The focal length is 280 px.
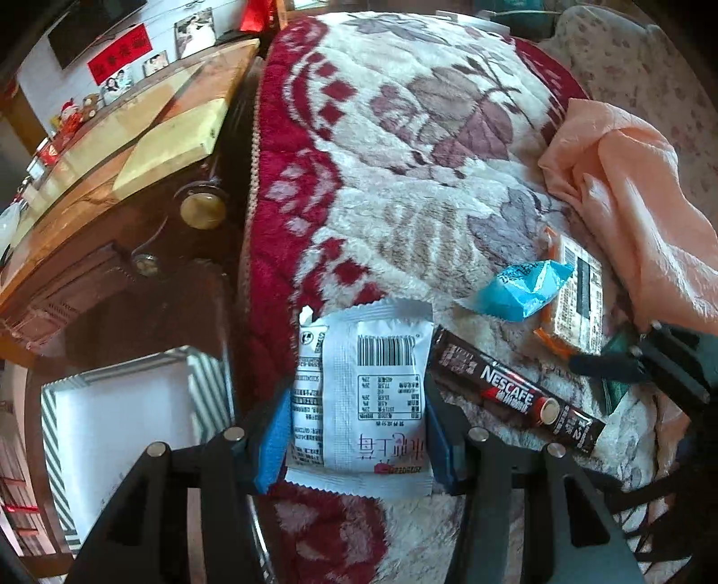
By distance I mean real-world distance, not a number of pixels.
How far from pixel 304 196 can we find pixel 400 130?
127 mm

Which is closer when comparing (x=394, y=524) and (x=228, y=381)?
(x=394, y=524)

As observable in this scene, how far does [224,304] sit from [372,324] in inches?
4.91

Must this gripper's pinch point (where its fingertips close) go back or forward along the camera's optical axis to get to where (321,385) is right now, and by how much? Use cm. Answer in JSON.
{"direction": "back", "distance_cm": 3.2}

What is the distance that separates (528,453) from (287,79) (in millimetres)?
358

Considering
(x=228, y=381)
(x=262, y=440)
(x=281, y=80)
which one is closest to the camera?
(x=262, y=440)

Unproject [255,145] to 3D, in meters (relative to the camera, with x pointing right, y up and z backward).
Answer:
(-0.108, 0.178, -0.247)

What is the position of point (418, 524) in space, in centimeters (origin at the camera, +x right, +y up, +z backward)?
(3.6, -12.1, -11.8)

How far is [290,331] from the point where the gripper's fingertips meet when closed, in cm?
6.7

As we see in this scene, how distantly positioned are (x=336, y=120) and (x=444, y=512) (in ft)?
1.096

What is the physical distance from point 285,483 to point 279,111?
0.333 m

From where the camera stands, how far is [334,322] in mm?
105

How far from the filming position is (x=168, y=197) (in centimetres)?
32.1

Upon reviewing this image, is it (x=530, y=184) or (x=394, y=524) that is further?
(x=530, y=184)

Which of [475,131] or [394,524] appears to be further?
[475,131]

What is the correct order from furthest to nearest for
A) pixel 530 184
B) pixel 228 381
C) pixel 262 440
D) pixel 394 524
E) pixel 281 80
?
pixel 530 184 → pixel 281 80 → pixel 228 381 → pixel 394 524 → pixel 262 440

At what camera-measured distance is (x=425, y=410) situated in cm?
9.4

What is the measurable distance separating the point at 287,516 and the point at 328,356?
0.122 m

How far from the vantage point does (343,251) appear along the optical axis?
0.634 ft

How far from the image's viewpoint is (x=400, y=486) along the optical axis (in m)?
0.091

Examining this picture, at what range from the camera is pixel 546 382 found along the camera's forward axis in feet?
0.483

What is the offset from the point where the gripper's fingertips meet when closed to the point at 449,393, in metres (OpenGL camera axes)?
(0.056, -0.015, -0.021)

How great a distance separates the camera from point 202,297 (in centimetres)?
17.8

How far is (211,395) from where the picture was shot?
12.9 cm

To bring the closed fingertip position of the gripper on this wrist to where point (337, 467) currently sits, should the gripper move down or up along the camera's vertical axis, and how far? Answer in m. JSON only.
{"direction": "down", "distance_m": 0.026}

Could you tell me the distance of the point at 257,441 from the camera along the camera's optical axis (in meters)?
0.073

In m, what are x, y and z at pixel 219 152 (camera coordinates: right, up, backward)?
(-0.199, 0.231, -0.322)
